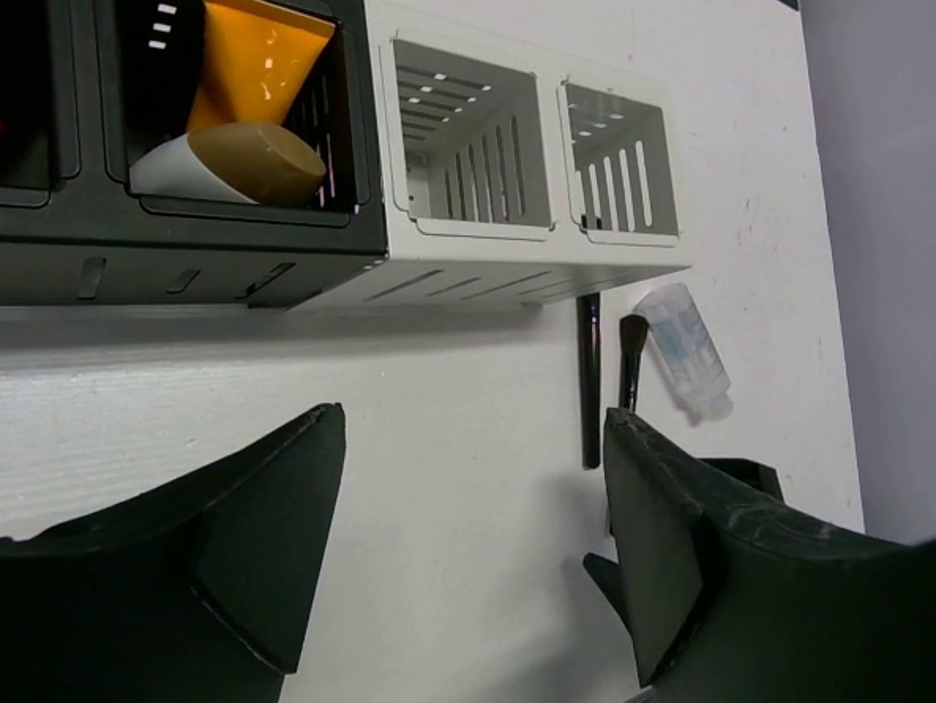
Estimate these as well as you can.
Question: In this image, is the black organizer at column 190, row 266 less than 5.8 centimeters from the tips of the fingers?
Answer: no

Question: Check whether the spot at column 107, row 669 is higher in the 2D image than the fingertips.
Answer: No.

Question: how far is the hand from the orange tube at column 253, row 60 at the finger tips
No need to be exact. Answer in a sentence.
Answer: Distance from the claw tips to the orange tube at column 253, row 60 is estimated at 17 centimeters.

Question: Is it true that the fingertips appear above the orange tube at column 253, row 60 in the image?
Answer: No.

